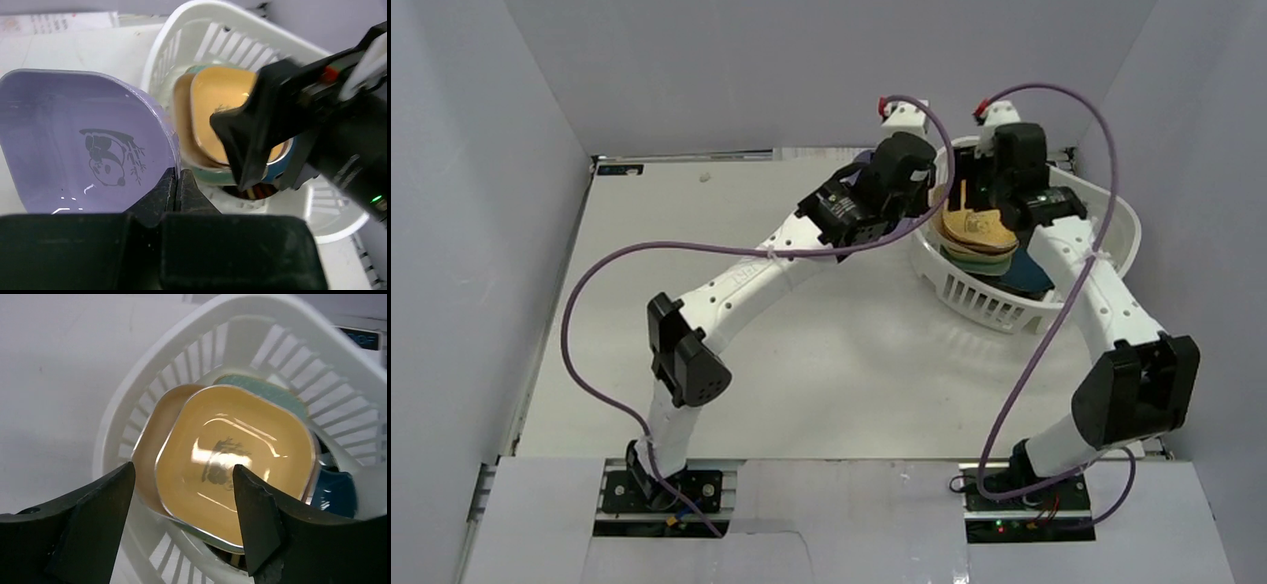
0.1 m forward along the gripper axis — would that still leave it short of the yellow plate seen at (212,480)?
No.

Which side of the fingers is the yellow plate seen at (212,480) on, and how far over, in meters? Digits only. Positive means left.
-0.027

